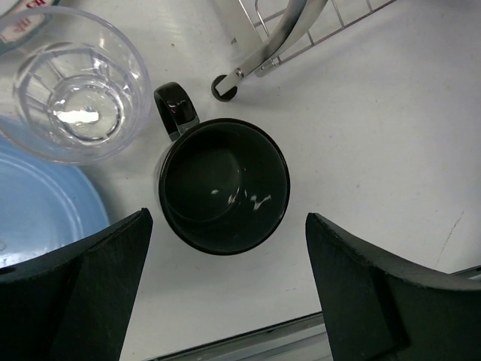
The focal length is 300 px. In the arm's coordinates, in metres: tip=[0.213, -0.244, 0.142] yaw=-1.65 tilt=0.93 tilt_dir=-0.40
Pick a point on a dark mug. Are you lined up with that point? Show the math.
Dark mug: at (224, 183)
Spot straight below the gripper: (179, 199)
Gap right in the image: about 0.040 m
Gap up in the image: about 0.013 m
Image right, in the arm's axes = (cos(yaw), sin(yaw)) = (cos(-1.65), sin(-1.65)) = (-0.079, -0.997)
Image up, in the arm's axes = (-sin(yaw), cos(yaw)) = (0.997, -0.079)
Move = gap right * image right + gap up * image up = 0.040 * (-0.079, -0.997) + 0.013 * (0.997, -0.079) = (0.010, -0.041) m
Goal = tip + move = (0.213, -0.244) + (0.010, -0.041) = (0.223, -0.285) m
Length of the move = sqrt(0.010^2 + (-0.041)^2) = 0.042 m
Lined up (within 0.02 m)? 0.042 >= 0.02, so no
